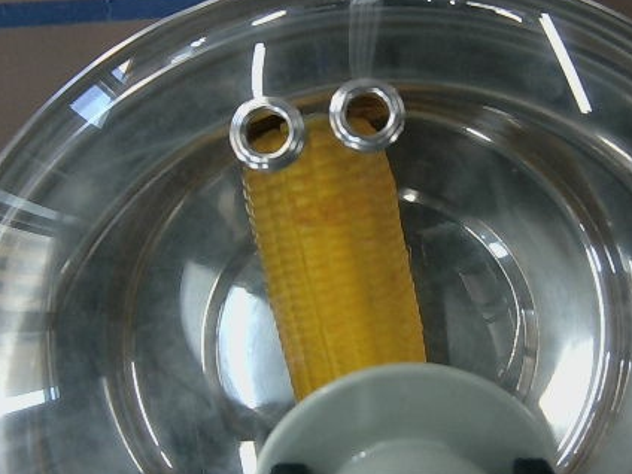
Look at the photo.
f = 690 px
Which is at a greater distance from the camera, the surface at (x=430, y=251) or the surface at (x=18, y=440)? The surface at (x=430, y=251).
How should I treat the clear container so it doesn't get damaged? Gently, without knocking it
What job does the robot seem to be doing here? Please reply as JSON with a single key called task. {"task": "picking up the corn from the bowl or placing it there"}
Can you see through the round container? Yes, it's transparent
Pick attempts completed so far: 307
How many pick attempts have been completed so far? 307 pick attempts
